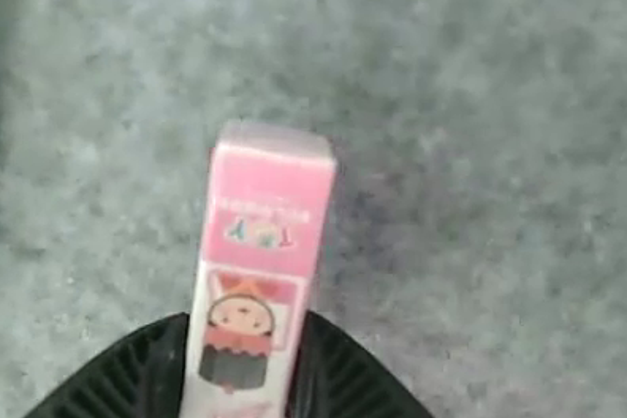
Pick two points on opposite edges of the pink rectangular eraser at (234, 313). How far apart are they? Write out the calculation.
Actual size ≈ 1.7 cm
Endpoints: (193, 305), (301, 326)
Size in the image = √((301 - 193)² + (326 - 305)²) = 110 px
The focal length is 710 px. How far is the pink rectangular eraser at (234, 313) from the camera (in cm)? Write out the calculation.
Distance = focal length · actual size / size in the image = 710 · 1.7 / 110 = 11.0 cm
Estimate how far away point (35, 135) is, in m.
0.133
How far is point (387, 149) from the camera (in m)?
0.132
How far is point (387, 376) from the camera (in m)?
0.114
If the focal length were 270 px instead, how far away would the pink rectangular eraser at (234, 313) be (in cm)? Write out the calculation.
Distance = focal length · actual size / size in the image = 270 · 1.7 / 110 = 4.2 cm
